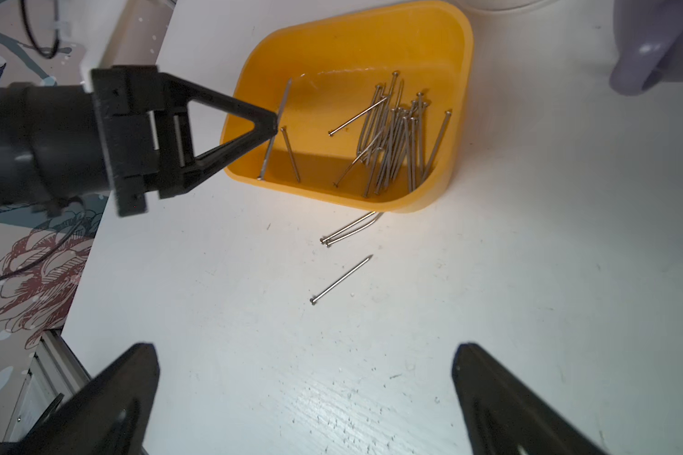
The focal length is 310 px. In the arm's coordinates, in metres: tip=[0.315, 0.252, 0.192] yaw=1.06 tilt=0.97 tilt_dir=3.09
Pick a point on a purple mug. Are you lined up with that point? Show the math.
Purple mug: at (657, 36)
Where the gripper would land if lowered vertically: (434, 330)
Offset right in the image ≈ 0.134 m
Offset up in the image ≈ 0.125 m
Image right, in the arm's axes = (cos(yaw), sin(yaw)) = (cos(1.06), sin(1.06)) = (0.489, 0.872)
Image up, in the arm's axes = (-sin(yaw), cos(yaw)) = (-0.872, 0.489)
Move = offset right × image right + offset up × image up = 0.134 × (0.489, 0.872) + 0.125 × (-0.872, 0.489) = (-0.043, 0.178) m
Target = tip + move = (0.315, 0.252) + (-0.043, 0.178) = (0.272, 0.430) m
Length of the move = √((-0.043)² + 0.178²) = 0.183 m
Lined up (within 0.02 m)? 0.183 ≥ 0.02, so no
